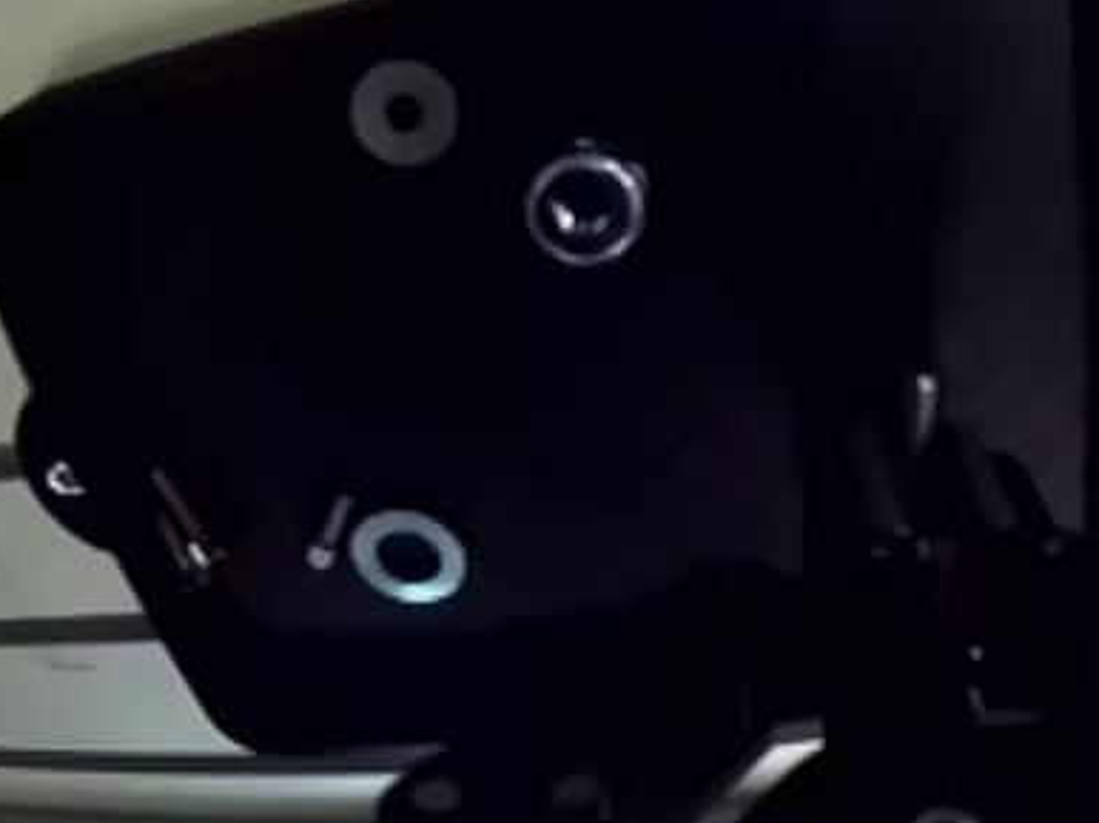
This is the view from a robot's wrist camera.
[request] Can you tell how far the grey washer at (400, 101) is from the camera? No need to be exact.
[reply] Around 16 centimetres
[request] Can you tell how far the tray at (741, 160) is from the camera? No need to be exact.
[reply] Around 17 centimetres
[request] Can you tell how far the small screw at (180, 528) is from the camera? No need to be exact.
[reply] Around 20 centimetres
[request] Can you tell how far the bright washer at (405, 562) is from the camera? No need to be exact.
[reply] Around 21 centimetres
